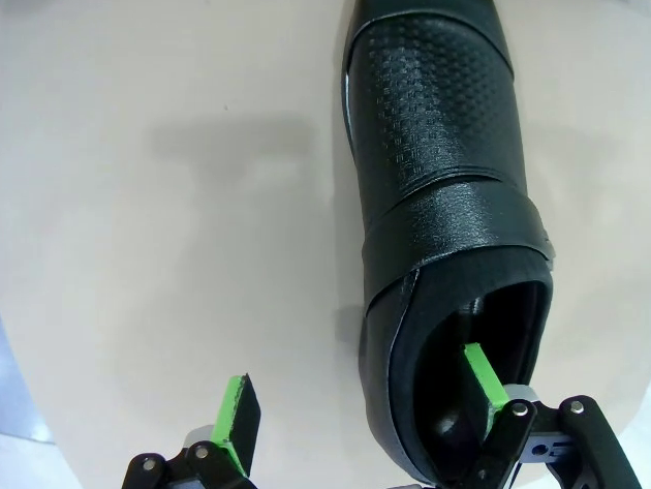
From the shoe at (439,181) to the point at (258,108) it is ten centimetres.
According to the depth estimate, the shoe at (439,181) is twelve centimetres from the camera.
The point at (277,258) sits twenty centimetres from the camera.
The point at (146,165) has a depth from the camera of seventeen centimetres.
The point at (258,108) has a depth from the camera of seventeen centimetres.
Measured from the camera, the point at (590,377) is twenty-seven centimetres away.
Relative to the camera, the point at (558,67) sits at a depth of nineteen centimetres.
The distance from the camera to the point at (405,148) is twelve centimetres.
